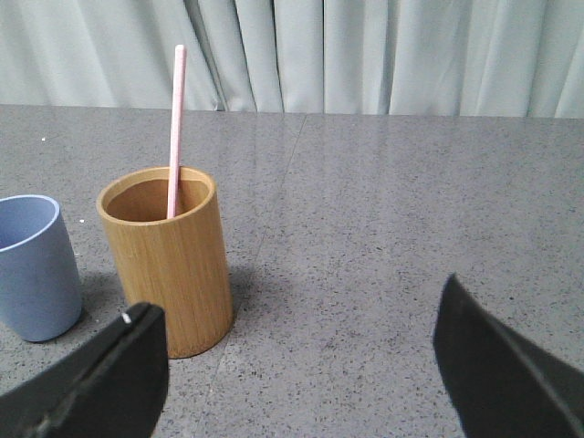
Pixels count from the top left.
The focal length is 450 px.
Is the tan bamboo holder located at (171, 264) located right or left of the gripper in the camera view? left
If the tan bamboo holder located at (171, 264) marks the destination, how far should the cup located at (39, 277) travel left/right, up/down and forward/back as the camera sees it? right: 10.6 cm; up: 1.4 cm; back: 3.1 cm
